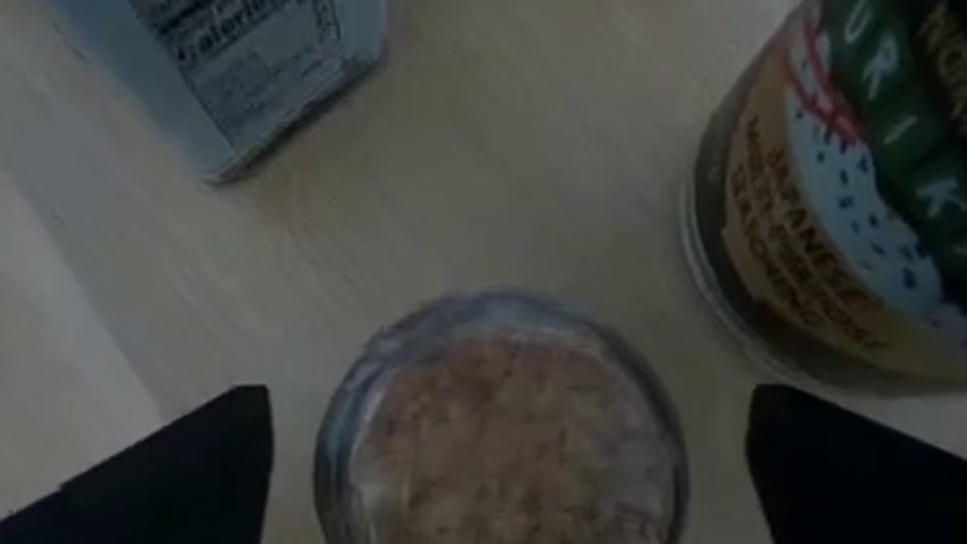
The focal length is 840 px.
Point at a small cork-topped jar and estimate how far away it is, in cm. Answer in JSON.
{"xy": [504, 478], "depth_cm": 12.6}
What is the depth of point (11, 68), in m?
0.31
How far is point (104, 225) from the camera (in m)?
0.29
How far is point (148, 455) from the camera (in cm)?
8.2
